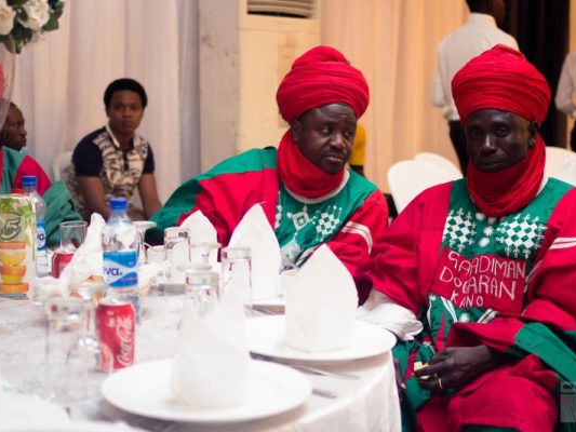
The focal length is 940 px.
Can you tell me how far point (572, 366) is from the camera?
1971mm

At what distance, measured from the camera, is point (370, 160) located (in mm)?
6505

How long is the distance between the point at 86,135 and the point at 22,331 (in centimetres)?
302

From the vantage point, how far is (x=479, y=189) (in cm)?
238

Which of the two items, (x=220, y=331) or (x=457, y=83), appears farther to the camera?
(x=457, y=83)

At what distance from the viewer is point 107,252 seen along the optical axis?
5.57 feet

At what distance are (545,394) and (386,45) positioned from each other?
4.76 m

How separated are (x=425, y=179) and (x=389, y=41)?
8.85 ft

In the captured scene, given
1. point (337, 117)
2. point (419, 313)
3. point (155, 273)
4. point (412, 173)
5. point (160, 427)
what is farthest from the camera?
point (412, 173)

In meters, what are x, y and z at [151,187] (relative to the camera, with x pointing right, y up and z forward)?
(-0.69, 0.14, 4.77)

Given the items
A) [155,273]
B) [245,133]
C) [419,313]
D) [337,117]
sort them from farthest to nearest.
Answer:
[245,133]
[337,117]
[419,313]
[155,273]

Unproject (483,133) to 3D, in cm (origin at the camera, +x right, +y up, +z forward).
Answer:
(49, 21, 235)

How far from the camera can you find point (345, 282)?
5.41ft

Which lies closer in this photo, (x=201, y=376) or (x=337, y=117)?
(x=201, y=376)

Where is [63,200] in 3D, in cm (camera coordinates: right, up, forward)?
(-65, 5, 275)

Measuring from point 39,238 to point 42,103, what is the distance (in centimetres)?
276

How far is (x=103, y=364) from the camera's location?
1465 mm

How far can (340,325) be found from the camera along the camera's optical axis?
1.62m

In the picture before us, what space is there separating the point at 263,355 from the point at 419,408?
2.07 feet

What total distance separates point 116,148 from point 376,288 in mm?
2539

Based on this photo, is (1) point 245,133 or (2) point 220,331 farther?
(1) point 245,133

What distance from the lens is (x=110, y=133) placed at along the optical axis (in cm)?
458

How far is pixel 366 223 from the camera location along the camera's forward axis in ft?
9.24
